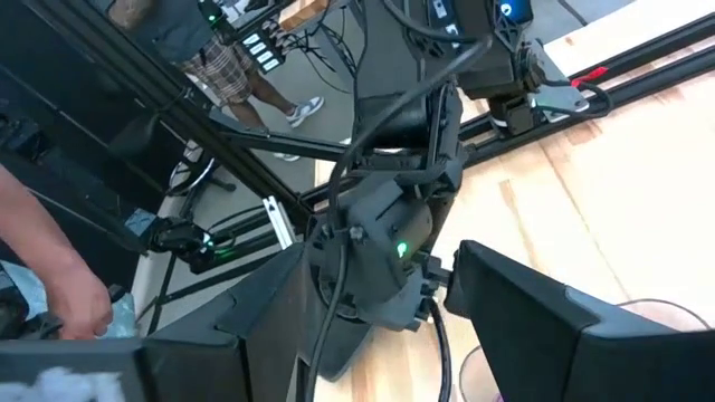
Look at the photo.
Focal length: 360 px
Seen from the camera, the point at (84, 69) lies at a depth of 2396 mm.
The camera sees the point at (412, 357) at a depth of 422 mm.
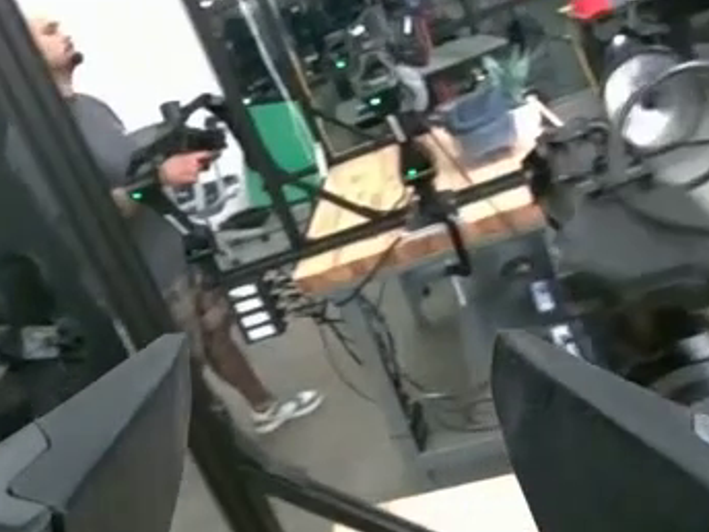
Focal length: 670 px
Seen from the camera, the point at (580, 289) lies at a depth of 340 mm.
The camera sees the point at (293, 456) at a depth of 2366 mm.
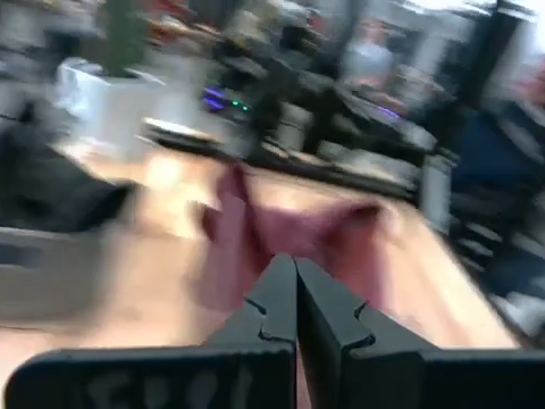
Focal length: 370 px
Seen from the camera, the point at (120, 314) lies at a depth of 326 mm.
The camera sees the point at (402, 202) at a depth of 687 mm.
